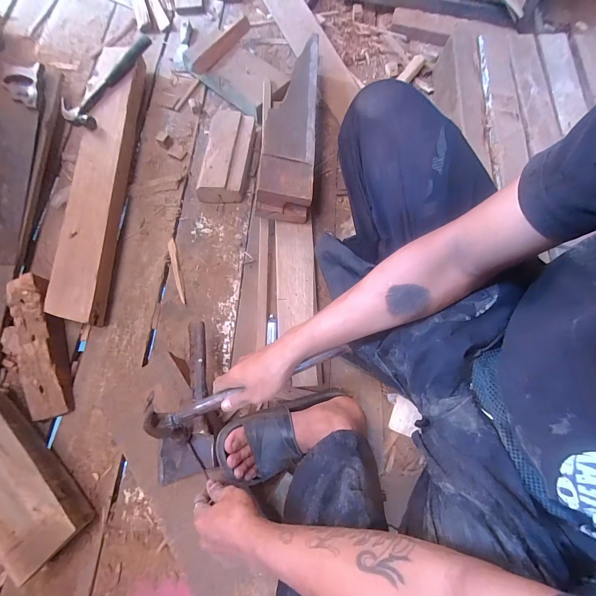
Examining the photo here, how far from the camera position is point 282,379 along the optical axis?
402 millimetres

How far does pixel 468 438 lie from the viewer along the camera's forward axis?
0.322 metres

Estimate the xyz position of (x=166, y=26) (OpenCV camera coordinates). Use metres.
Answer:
(-0.417, -0.859, 0.984)

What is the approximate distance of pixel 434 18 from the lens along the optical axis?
3.168 ft

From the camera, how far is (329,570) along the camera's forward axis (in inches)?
11.15

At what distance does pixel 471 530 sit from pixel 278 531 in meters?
0.195

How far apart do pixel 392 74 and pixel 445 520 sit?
1104 mm

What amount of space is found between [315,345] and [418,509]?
227mm

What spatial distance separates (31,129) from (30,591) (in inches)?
38.00

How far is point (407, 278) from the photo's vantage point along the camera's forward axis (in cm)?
35.6

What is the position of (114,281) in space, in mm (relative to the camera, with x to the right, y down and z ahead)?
(-413, -36, 700)

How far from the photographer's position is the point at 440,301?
1.203 feet

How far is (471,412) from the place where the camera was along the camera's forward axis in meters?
0.331

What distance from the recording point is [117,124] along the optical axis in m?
0.777

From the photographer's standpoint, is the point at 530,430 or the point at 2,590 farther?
the point at 2,590

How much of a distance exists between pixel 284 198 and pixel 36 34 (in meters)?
1.039

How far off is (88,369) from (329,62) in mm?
1000

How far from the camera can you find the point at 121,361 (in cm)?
65.2

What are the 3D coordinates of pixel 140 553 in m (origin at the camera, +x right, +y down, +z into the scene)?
(-0.279, 0.452, 0.548)

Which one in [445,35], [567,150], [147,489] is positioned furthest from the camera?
[445,35]

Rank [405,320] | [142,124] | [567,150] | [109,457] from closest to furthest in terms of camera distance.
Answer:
[567,150], [405,320], [109,457], [142,124]

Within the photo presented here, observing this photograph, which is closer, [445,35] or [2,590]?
[2,590]
